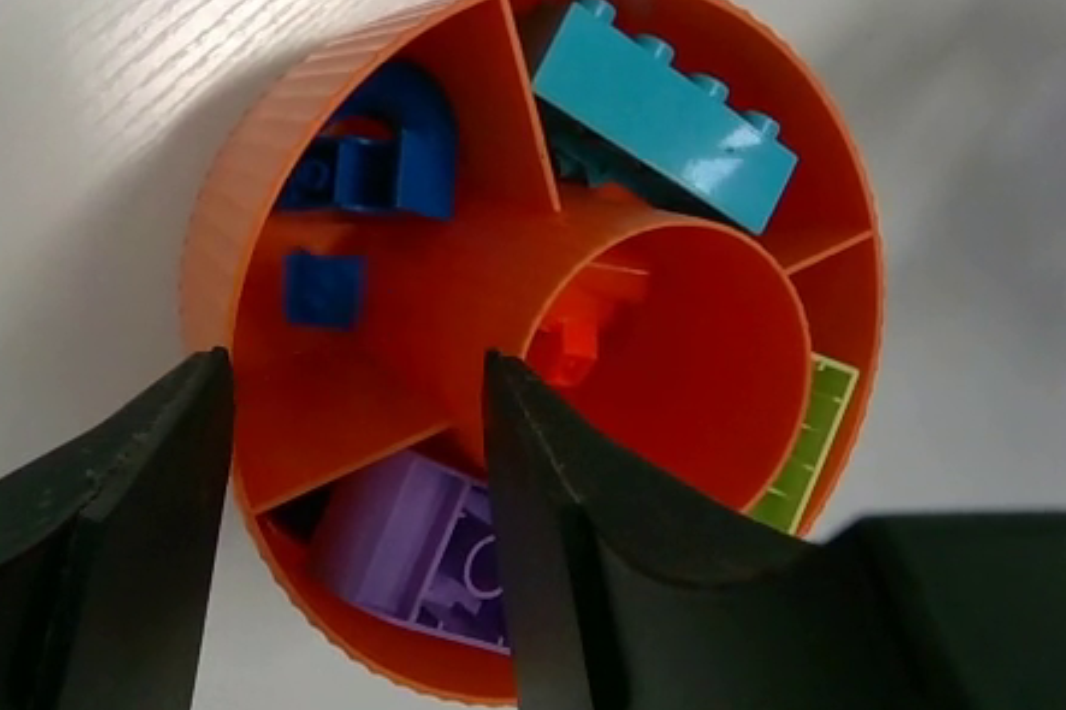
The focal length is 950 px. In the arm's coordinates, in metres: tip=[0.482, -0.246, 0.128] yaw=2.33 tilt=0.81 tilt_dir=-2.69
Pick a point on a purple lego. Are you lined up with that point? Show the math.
Purple lego: pixel (400, 549)
Spot straight below the gripper: (269, 306)
Offset right in the picture ~ 0.016 m
Offset up in the picture ~ -0.041 m
Picture right, in the arm's axes = (cos(yaw), sin(yaw)) = (cos(2.33), sin(2.33)) = (-0.688, 0.725)
Picture up, in the arm's axes = (-sin(yaw), cos(yaw)) = (-0.725, -0.688)
Move = offset right * picture right + offset up * picture up = 0.016 * (-0.688, 0.725) + (-0.041) * (-0.725, -0.688) = (0.019, 0.040) m
New position = tip + move = (0.482, -0.246) + (0.019, 0.040) = (0.501, -0.206) m
Distance to move = sqrt(0.019**2 + 0.040**2) = 0.044 m
Lined up (within 0.02 m)? 0.044 >= 0.02, so no
